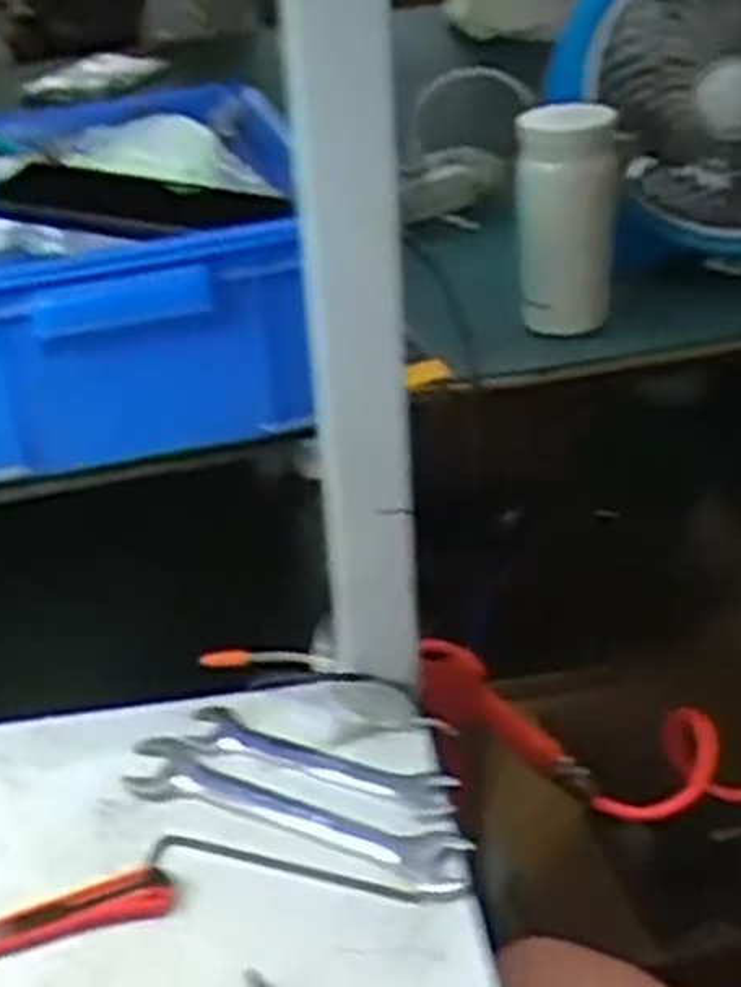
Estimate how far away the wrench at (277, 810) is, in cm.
64.3
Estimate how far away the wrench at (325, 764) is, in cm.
66.8
